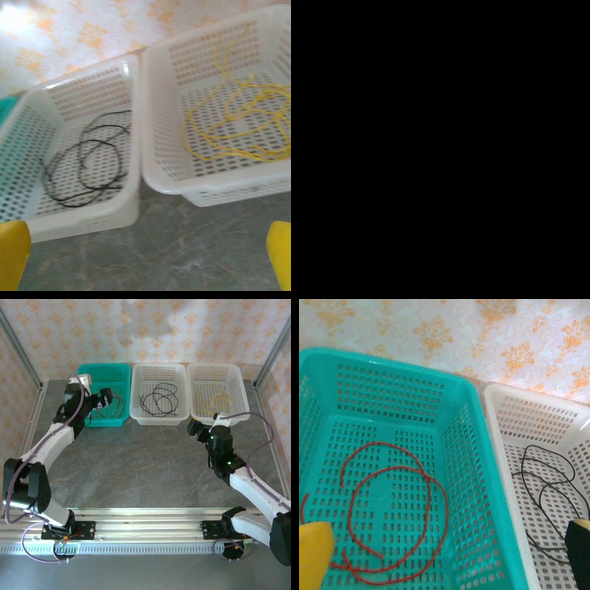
Q1. how much do we shift the wrist sideways to center the fingers on the teal basket located at [475, 456]
In cm, please. Count left as positive.
A1. -3.7

Q2. If we only count the gripper's forward direction, how far is the teal basket located at [475, 456] from the fingertips in cm?
A2. 21.5

